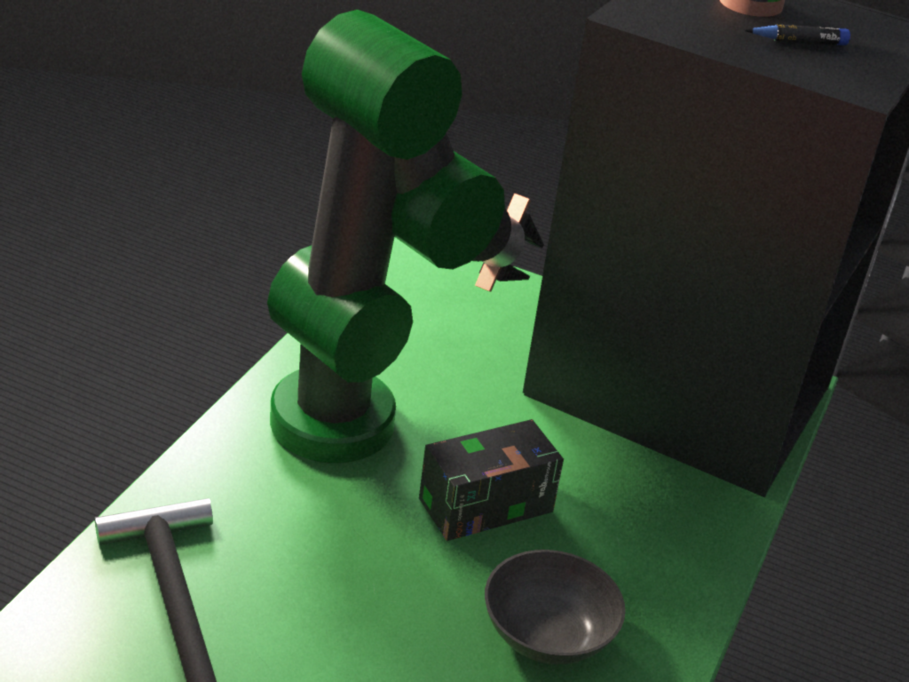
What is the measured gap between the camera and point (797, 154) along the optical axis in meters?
1.31

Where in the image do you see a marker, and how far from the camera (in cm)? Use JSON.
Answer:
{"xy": [803, 34], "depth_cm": 135.1}

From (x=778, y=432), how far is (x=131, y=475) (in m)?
1.59

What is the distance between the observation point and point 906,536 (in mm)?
2827

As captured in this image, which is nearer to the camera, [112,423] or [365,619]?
[365,619]

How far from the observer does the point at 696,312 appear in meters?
1.45

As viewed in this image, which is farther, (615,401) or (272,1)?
(272,1)

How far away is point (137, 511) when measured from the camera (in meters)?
1.37

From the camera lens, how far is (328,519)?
1.42m

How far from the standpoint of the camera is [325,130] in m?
3.93

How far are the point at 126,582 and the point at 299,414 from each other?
269 millimetres

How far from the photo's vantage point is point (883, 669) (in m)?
2.53

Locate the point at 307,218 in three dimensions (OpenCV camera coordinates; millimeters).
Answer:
(-370, -310, 3555)

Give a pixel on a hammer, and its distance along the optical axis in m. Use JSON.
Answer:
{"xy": [169, 571], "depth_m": 1.309}

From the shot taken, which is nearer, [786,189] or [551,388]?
[786,189]

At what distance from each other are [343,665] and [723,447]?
492mm

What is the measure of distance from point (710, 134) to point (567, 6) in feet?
8.84

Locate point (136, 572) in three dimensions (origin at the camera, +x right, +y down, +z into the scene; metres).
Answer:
(-0.302, 0.219, 1.338)

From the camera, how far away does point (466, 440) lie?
142.8 centimetres
